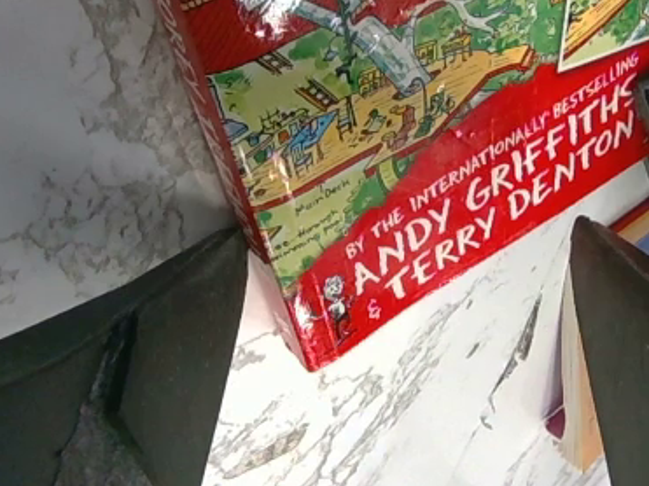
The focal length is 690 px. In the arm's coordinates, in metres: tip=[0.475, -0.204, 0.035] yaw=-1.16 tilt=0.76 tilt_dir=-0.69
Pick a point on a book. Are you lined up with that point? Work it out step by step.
Book: pixel (410, 90)
Spot straight below the gripper: (387, 227)
Gap right in the picture ≈ 0.006 m
Gap up in the picture ≈ 0.032 m
Picture right, in the arm's axes = (cos(yaw), sin(yaw)) = (cos(-1.16), sin(-1.16)) = (0.399, -0.917)
Picture up, in the arm's axes = (-sin(yaw), cos(yaw)) = (0.917, 0.399)
Move = gap right × picture right + gap up × picture up = 0.006 × (0.399, -0.917) + 0.032 × (0.917, 0.399) = (0.032, 0.007) m
Target = tip + move = (0.475, -0.204) + (0.032, 0.007) = (0.507, -0.197) m
Distance to move = √(0.032² + 0.007²) = 0.033 m
Lined up (within 0.02 m)? 0.033 ≥ 0.02, so no
